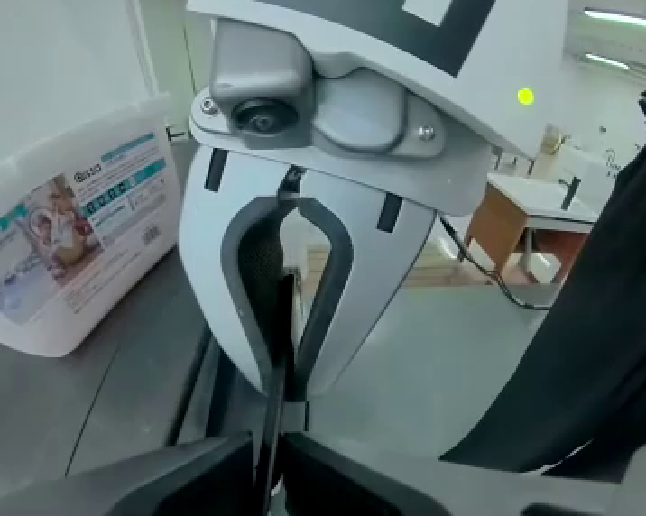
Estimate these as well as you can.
Query: Measured from the camera, is the surface at (414, 76) farther than the surface at (148, 65)?
Result: No
Query: How do the surface at (138, 159) and the surface at (76, 322) compare, which is closer to the camera?
Result: surface at (76, 322)
Query: What depth does the camera see the surface at (341, 82) at in inches? No need to be exact. Number only.
Result: 4
Query: I'd like the distance from the camera to the surface at (58, 184). I need it in inches. No need to be exact. Number only.
Result: 3
Query: Based on this photo, what's the distance between the surface at (148, 65) and the surface at (76, 322) in inches? No need to be exact. Number only.
Result: 81
